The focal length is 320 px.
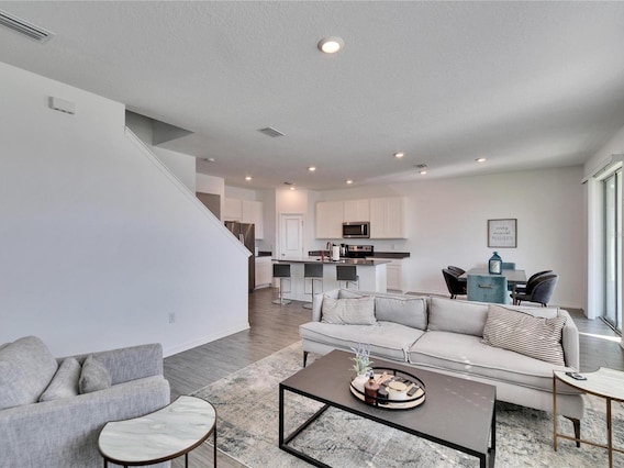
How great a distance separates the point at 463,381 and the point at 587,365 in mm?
2344

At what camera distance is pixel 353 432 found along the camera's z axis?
2.25 meters

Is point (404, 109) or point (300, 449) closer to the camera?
point (300, 449)

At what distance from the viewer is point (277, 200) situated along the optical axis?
867 centimetres

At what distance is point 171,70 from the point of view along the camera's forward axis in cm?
256

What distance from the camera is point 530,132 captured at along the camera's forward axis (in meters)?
4.19

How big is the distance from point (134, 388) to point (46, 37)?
2.41m

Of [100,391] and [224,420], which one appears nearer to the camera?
[100,391]

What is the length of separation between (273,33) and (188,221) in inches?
101

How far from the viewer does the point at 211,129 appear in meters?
3.92

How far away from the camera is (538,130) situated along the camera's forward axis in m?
4.10

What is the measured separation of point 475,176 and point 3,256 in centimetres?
777

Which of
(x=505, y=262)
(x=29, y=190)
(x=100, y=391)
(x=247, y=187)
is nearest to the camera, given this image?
(x=100, y=391)

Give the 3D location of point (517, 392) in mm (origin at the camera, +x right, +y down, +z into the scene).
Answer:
(1490, 1153, 2378)

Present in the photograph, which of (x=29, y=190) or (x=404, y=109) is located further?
(x=404, y=109)

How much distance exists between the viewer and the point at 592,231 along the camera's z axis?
17.7 feet

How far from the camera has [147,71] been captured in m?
2.57

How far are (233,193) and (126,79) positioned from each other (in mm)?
5747

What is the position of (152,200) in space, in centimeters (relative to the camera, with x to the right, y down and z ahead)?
(-183, -38, 354)

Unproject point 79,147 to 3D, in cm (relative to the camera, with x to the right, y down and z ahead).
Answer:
(-222, -82, 293)

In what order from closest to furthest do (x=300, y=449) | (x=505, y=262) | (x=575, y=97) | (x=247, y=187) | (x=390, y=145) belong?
(x=300, y=449)
(x=575, y=97)
(x=390, y=145)
(x=505, y=262)
(x=247, y=187)

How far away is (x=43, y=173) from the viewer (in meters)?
2.70

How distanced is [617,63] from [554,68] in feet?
1.46
